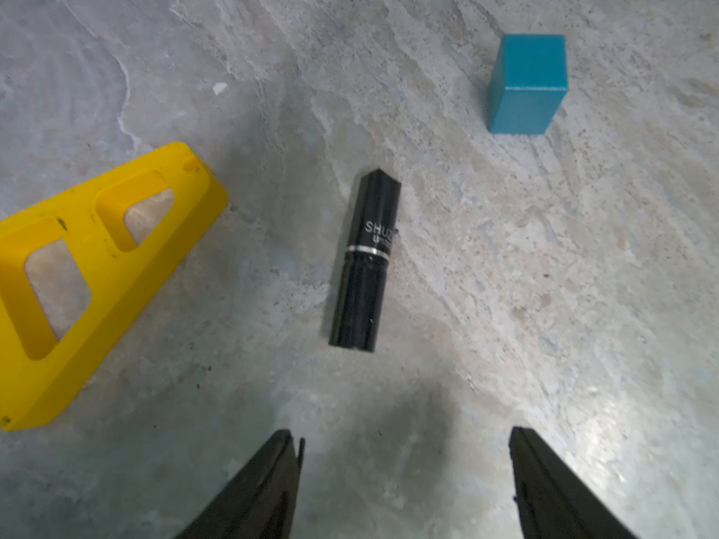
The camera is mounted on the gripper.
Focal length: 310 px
Distance of the loose lipstick from the gripper fingertips? Answer: 2.6 in
How much should the hand move up or down, in its own frame, to line up with the teal block? Answer: 3.8 in up
Ignoring left-right and up-down, how far ahead of the fingers along the tool axis is the teal block? Answer: 3.8 in
Left or right of the gripper: the teal block? Answer: right
